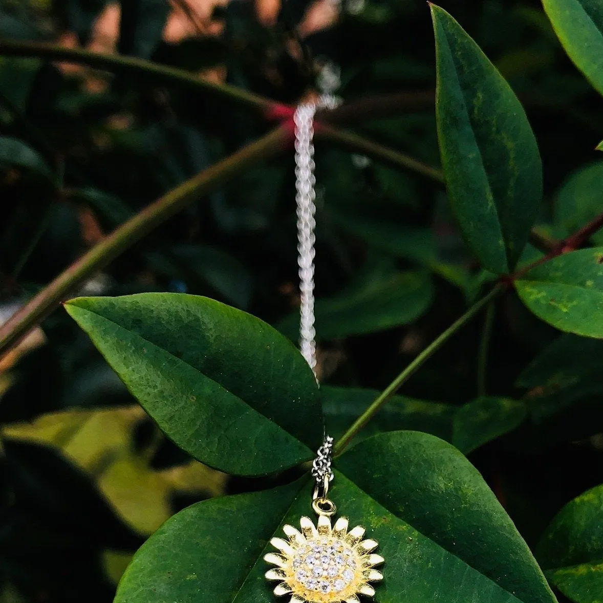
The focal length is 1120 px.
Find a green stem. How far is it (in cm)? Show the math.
Position in the image: (415, 368)
Edges: (334, 449), (500, 283)
Size in the image = √((500 − 334)² + (449 − 283)²) = 235 px
True size ≈ 2.9 cm
Distance from the camera = focal length × true size / size in the image = 1120 × 2.9 / 235 = 13.8 cm
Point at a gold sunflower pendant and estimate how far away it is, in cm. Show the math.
Position in the image: (324, 561)
Edges: (270, 542), (380, 579)
Size in the image = √((380 − 270)² + (579 − 542)²) = 116 px
True size ≈ 1.3 cm
Distance from the camera = focal length × true size / size in the image = 1120 × 1.3 / 116 = 12.6 cm
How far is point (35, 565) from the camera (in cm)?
20.7
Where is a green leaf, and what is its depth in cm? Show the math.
Position in the image: (209, 377)
Edges: (72, 300), (316, 447)
Size in the image = √((316 − 72)² + (447 − 300)²) = 285 px
True size ≈ 3.2 cm
Distance from the camera = focal length × true size / size in the image = 1120 × 3.2 / 285 = 12.6 cm
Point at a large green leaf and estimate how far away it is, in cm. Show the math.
Position in the image: (485, 150)
Edges: (438, 7), (510, 266)
Size in the image = √((510 − 438)² + (266 − 7)²) = 269 px
True size ≈ 3.3 cm
Distance from the camera = focal length × true size / size in the image = 1120 × 3.3 / 269 = 13.7 cm
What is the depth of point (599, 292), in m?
0.133
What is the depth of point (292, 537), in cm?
13.1
